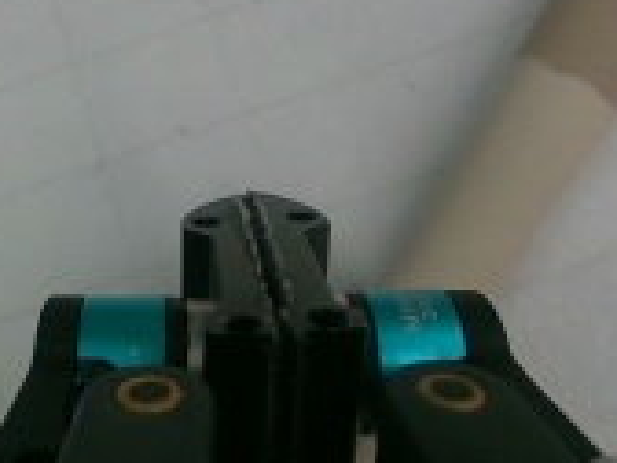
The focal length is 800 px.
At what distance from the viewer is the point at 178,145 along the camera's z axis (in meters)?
0.124

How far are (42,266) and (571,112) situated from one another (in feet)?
0.265

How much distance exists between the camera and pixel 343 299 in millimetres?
82

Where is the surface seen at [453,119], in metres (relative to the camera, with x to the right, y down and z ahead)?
(0.021, -0.017, 0.127)

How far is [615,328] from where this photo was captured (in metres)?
0.116

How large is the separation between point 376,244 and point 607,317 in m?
0.032

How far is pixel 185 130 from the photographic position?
125 mm

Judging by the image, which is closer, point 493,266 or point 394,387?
point 394,387

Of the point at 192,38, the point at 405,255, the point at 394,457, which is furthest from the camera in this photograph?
the point at 192,38

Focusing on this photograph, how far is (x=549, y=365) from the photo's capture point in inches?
4.49

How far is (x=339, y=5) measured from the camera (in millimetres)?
134

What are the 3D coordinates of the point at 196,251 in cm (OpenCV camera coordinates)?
(-1.3, 0.2, 9.0)

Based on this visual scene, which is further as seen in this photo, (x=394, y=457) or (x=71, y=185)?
(x=71, y=185)

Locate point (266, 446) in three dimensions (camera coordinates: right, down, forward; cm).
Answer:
(-0.4, 2.0, 7.3)

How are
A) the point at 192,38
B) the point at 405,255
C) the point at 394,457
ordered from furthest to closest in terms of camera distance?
the point at 192,38, the point at 405,255, the point at 394,457

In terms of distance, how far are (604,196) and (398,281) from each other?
3.8cm

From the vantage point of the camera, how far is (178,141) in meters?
0.125

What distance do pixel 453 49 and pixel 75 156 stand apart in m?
0.062

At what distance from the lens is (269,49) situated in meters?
0.131

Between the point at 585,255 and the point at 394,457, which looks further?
the point at 585,255

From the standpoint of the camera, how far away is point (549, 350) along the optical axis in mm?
115

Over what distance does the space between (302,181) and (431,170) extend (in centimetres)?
1.9

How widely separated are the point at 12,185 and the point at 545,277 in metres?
0.080
